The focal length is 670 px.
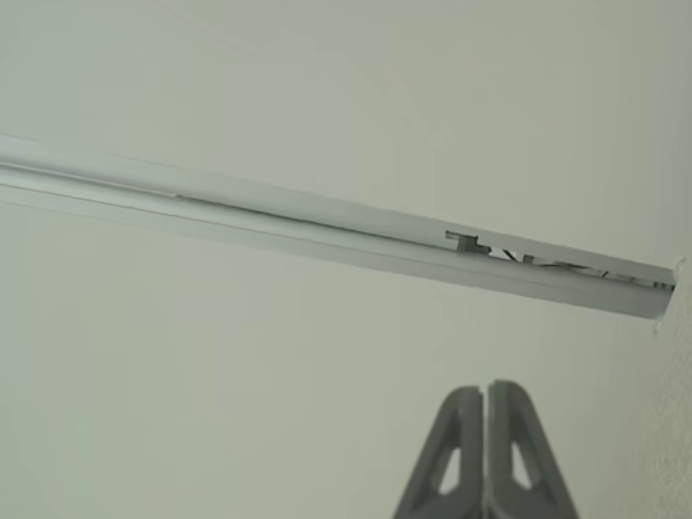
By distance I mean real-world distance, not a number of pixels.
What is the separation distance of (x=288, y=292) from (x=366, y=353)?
0.117m

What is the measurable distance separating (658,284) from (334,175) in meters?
0.388

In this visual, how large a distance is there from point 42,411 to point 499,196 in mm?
636

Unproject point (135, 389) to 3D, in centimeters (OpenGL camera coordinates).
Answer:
(-25.9, -16.5, -88.0)

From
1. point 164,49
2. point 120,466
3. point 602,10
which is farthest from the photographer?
point 120,466

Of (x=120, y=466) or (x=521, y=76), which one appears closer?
(x=521, y=76)

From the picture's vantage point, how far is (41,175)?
80.0 cm

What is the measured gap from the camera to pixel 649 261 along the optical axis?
0.721 metres

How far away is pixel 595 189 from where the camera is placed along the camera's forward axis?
0.705 m

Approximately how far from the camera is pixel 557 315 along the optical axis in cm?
76.1

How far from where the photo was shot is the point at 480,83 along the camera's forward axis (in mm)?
691

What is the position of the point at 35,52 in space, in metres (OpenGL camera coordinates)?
(-0.302, 0.202, -0.754)

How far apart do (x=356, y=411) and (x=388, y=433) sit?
0.167ft

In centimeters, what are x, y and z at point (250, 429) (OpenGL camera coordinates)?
(-12.2, -21.8, -87.5)

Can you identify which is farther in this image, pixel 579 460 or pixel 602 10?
pixel 579 460

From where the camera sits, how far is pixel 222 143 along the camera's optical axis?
75.5 cm

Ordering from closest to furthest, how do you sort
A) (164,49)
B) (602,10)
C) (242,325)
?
(602,10), (164,49), (242,325)

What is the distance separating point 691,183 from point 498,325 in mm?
268

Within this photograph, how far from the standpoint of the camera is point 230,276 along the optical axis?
0.810 meters

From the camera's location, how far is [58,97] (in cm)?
76.6

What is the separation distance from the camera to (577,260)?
28.84 inches

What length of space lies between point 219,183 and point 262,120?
0.084m
